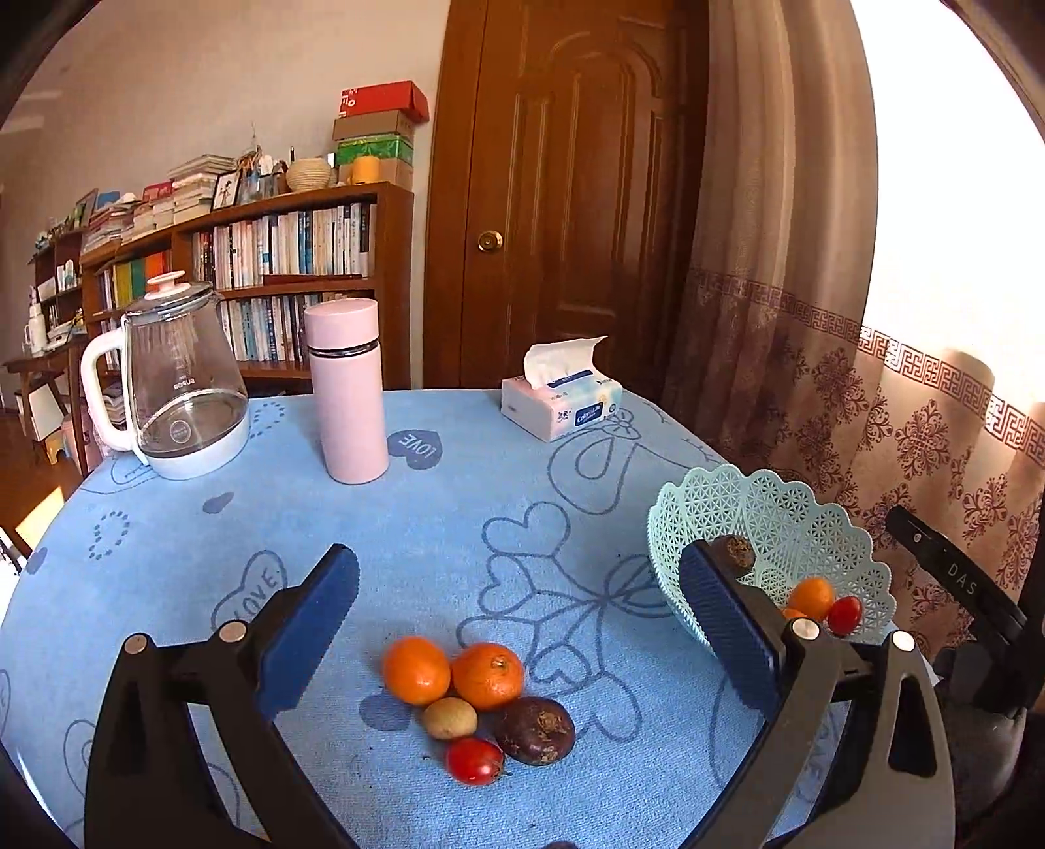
Operator: After flipping this image so top swaps with bottom, is the pink tumbler on the right or left?
Robot: Left.
Operator: For a product photo, which of the orange near column 415, row 667 or the tissue box near column 560, row 408 would need the bigger light tent?
Robot: The tissue box.
Operator: Suppose a sheet of paper hides the photo's right half. Would most of the pink tumbler be hidden?
Robot: No.
Operator: Judging sizes from this photo as if everything were the same distance away, would you overestimate or underestimate the size of the orange near column 415, row 667 relative to the pink tumbler?
Robot: Overestimate.
Operator: Scanning the photo from top to bottom, do you reach the pink tumbler after the small red tomato near column 473, row 761?
Robot: No.
